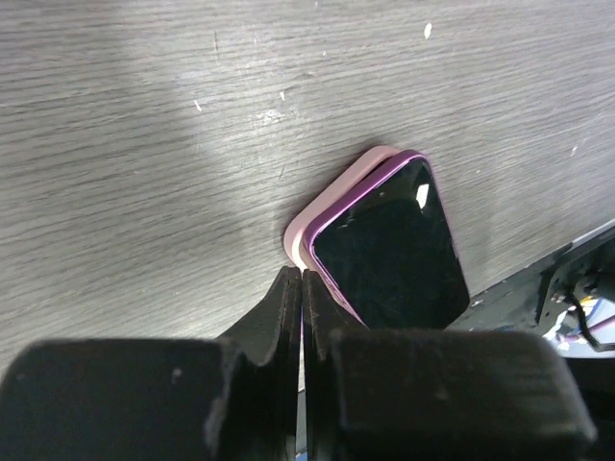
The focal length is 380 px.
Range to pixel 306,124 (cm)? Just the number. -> 16.2
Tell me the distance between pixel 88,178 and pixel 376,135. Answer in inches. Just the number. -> 4.9
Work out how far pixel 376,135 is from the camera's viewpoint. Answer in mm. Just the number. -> 183
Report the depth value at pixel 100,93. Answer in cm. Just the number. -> 12.0
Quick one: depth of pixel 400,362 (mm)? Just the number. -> 33
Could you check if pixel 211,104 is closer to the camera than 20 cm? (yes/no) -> Yes
